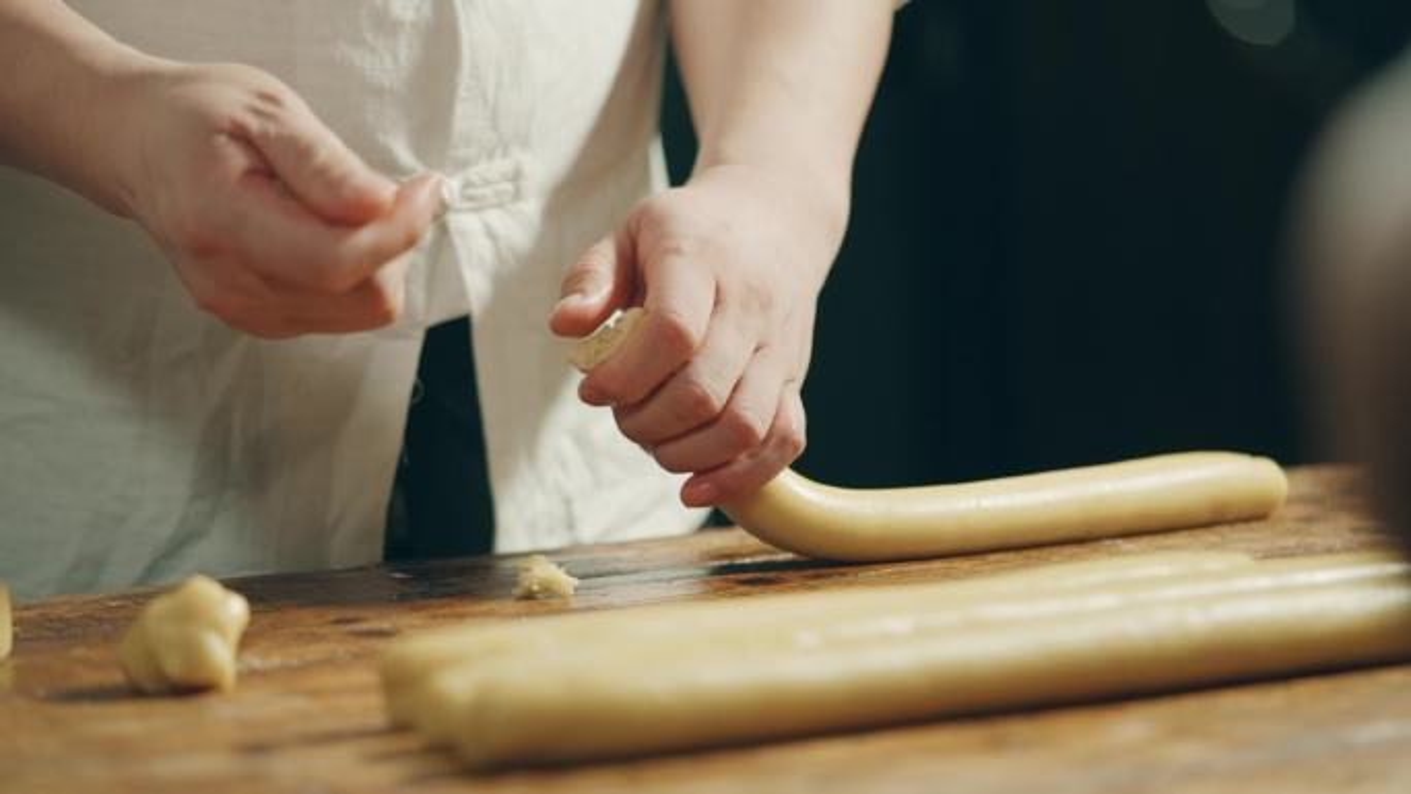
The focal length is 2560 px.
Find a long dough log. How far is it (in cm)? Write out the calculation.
Position in the image: (753, 609)
Endpoints: (382, 667), (1381, 559)
Apparent span = sqrt((1381 - 382)**2 + (667 - 559)**2) = 1005 px
Real span ~ 33.0 cm
Depth = focal length * real span / apparent span = 2560 * 33.0 / 1005 = 84.1 cm
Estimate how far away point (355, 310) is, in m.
0.979
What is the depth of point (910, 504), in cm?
109.7
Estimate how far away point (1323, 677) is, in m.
0.855
